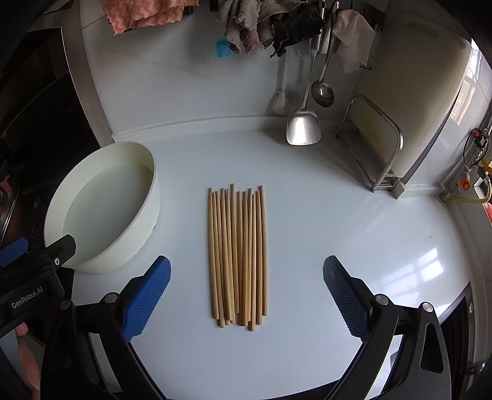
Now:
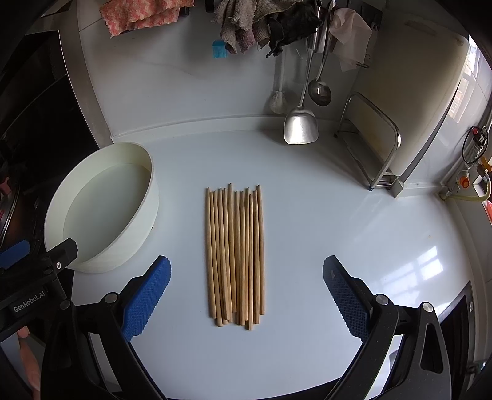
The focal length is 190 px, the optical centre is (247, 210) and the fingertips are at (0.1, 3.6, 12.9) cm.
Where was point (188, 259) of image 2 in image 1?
[190, 260]
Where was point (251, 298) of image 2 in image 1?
[254, 299]
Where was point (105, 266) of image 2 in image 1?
[105, 267]
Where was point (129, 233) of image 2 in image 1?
[130, 234]
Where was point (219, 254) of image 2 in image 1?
[221, 255]
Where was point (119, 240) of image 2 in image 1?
[120, 241]
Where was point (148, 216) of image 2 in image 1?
[149, 217]
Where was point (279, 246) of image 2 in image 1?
[283, 246]
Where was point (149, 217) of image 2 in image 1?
[150, 218]
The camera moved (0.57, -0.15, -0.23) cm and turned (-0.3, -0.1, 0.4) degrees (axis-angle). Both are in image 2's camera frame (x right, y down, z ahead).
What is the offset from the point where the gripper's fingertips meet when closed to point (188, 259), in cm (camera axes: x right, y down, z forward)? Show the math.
Match in image 1: (190, 260)
Lens distortion: small
Without the rotation = (190, 260) rotated by (0.3, 0.1, -0.4) degrees = (191, 259)
Parallax in x = 191 − 188 = 3 px, too small to triangulate
Depth by eye ≈ 28.6 cm
Right of the camera ≈ -9.4 cm
Down from the camera ≈ 7.9 cm
From the fingertips = (right, down, depth) − fingertips = (-9.4, 7.9, 28.6) − (0.1, 3.6, 12.9) = (-9.5, 4.3, 15.7) cm
Between the fingers? no
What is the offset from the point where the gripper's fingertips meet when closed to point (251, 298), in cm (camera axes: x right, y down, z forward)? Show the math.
Match in image 1: (254, 299)
Lens distortion: small
Without the rotation = (254, 299) rotated by (0.3, 0.1, -0.4) degrees = (255, 298)
Parallax in x = 255 − 251 = 4 px, too small to triangulate
Depth by eye ≈ 25.2 cm
Right of the camera ≈ 0.6 cm
Down from the camera ≈ 12.6 cm
From the fingertips = (right, down, depth) − fingertips = (0.6, 12.6, 25.2) − (0.1, 3.6, 12.9) = (0.5, 9.0, 12.3) cm
Between the fingers? no
